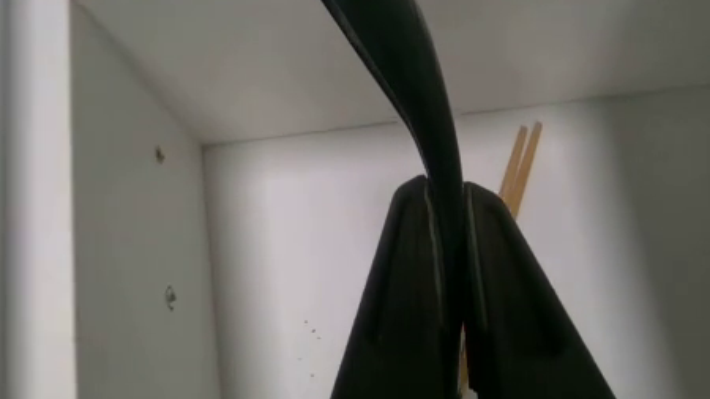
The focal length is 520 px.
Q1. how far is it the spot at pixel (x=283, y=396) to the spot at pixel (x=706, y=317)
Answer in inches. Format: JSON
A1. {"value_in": 9.2}

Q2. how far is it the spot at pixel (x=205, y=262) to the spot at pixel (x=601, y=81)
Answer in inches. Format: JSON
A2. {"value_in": 9.1}

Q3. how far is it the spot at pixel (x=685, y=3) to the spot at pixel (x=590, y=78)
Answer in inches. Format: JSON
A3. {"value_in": 2.4}

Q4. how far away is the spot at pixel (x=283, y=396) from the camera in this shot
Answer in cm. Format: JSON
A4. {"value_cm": 26.4}

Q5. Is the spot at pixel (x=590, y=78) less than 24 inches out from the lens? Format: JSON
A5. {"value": true}

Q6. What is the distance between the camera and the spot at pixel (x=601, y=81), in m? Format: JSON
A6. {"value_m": 0.265}

